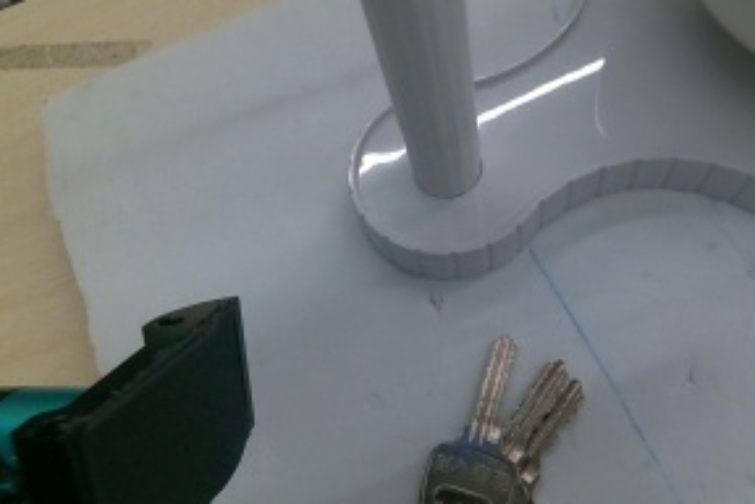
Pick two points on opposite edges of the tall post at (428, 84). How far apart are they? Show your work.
Physical size ~ 1.9 cm
Opposite edges: (389, 88), (473, 80)
Apparent size = sqrt((473 - 389)**2 + (88 - 80)**2) = 84 px
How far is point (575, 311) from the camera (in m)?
0.16
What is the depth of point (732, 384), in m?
0.15
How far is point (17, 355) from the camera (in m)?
0.19
